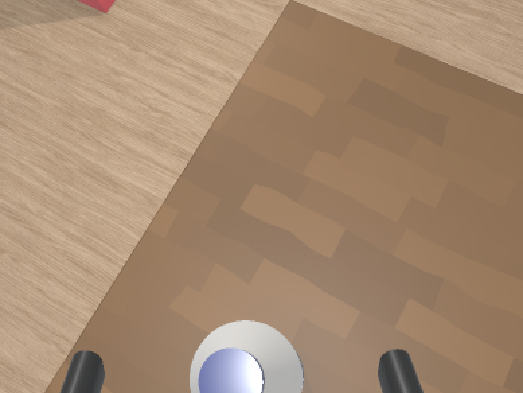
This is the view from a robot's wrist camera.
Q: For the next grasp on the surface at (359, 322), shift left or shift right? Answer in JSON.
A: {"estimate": "right"}
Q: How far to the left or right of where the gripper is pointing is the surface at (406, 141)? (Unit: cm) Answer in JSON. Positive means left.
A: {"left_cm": -15.1}
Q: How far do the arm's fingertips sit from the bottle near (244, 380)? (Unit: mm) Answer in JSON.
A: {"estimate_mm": 96}
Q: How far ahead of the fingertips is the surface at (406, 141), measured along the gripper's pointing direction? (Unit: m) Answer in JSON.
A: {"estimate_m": 0.335}
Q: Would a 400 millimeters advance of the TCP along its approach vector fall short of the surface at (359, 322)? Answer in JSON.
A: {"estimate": false}
